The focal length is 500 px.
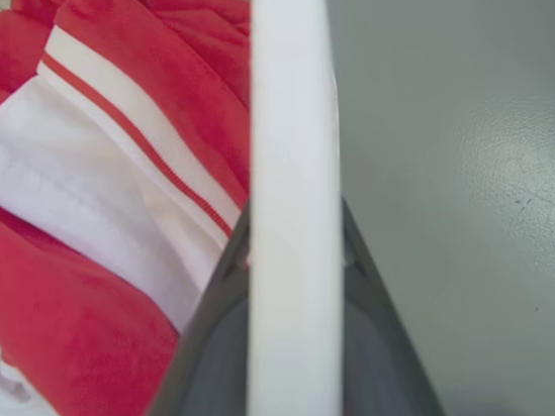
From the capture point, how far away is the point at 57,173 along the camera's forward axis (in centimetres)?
16.8

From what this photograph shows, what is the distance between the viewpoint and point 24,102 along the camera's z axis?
168mm

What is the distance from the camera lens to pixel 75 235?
0.166m

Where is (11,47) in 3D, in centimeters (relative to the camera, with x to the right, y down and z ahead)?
(-10.5, -6.3, 18.9)

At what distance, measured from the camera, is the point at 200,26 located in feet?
0.628

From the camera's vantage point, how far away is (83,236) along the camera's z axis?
0.167m

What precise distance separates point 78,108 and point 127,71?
2.2 cm

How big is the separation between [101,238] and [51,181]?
0.026 meters

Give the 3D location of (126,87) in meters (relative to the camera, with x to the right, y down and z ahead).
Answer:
(-0.053, -0.042, 0.171)

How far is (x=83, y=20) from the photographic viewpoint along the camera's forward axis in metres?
0.173

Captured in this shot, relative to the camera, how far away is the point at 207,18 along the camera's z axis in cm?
19.1

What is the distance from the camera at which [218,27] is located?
188 mm

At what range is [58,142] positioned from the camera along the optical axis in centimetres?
17.0

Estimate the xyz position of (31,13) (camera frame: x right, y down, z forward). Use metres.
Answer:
(-0.101, -0.080, 0.196)
